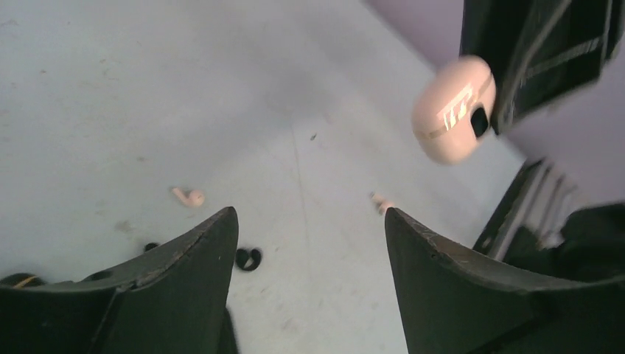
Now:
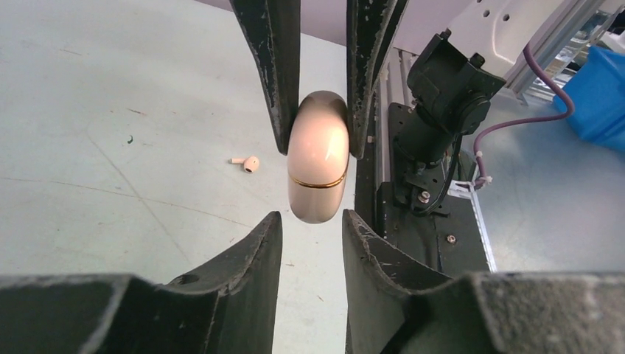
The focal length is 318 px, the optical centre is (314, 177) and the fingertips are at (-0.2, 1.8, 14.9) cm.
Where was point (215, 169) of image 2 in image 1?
[359, 194]
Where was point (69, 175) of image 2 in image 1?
[268, 143]
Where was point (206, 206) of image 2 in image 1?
[339, 219]
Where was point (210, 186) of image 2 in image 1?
[349, 205]
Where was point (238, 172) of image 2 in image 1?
[372, 207]
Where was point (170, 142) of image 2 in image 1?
[338, 154]
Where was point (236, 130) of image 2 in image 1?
[386, 169]
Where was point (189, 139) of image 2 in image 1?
[351, 159]
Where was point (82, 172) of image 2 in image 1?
[276, 145]
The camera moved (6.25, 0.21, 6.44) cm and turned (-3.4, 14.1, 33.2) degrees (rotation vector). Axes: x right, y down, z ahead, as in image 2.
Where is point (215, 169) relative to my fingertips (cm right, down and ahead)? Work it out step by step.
In image 1: (359, 194)
Lens distortion: small
Without the rotation = (359, 194) rotated by (3.4, -14.1, -33.2) degrees = (281, 171)
Disparity in x = 281 - 215 = 66 px
Pixels from centre = 281 - 314 = -33 px
Depth = (focal length * move right - pixels from centre * move ahead) / disparity = (318 * 6.25 - (-33) * 6.44) / 66 = (1987.5 - (-212.52)) / 66 = 2200.02 / 66 = 33.3 cm
Right of the camera = (x - centre x) * depth / focal length = (215 - 314) * 33.3 / 318 = -10.4 cm
Down from the camera = (y - centre y) * depth / focal length = (169 - 177) * 33.3 / 318 = -0.8 cm
Offset = (right, down, depth) - fingertips = (-10.4, -0.8, 33.3) - (-0.2, 1.8, 14.9) = (-10.2, -2.6, 18.4) cm
If I closed now, would that point be between the fingertips? no
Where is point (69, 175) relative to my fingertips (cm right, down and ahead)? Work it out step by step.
In image 1: (268, 143)
Lens distortion: small
Without the rotation = (268, 143) rotated by (3.4, -14.1, -33.2) degrees = (169, 178)
Disparity in x = 169 - 69 = 100 px
Pixels from centre = 169 - 314 = -145 px
Depth = (focal length * move right - pixels from centre * move ahead) / disparity = (318 * 6.25 - (-145) * 6.44) / 100 = (1987.5 - (-933.8)) / 100 = 2921.3 / 100 = 29.2 cm
Right of the camera ≈ -22.8 cm
Down from the camera ≈ -0.2 cm
Offset = (right, down, depth) - fingertips = (-22.8, -0.2, 29.2) - (-0.2, 1.8, 14.9) = (-22.6, -2.0, 14.3) cm
If I closed now, would that point be between the fingertips? no
